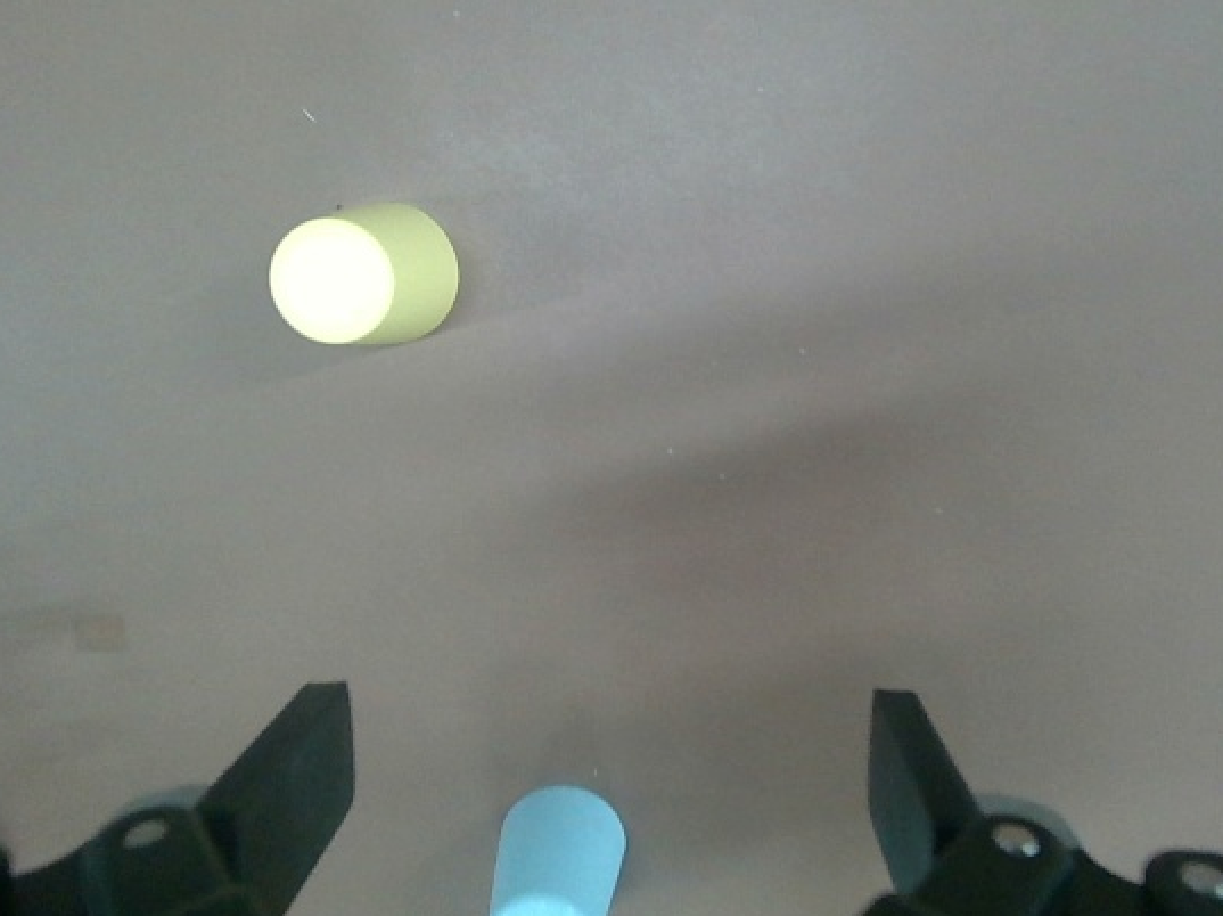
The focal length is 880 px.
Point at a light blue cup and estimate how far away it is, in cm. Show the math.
Location: (561, 864)
Opposite edges: (498, 853), (623, 865)
Apparent size = √((623 − 498)² + (865 − 853)²) = 126 px
Real size ≈ 7.2 cm
Distance from the camera = focal length × real size ÷ apparent size = 880 × 7.2 ÷ 126 = 50.3 cm
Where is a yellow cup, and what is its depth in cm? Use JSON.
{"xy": [358, 276], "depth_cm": 39.3}
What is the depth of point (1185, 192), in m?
0.46
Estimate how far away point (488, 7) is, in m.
0.45
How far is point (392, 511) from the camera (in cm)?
49.8
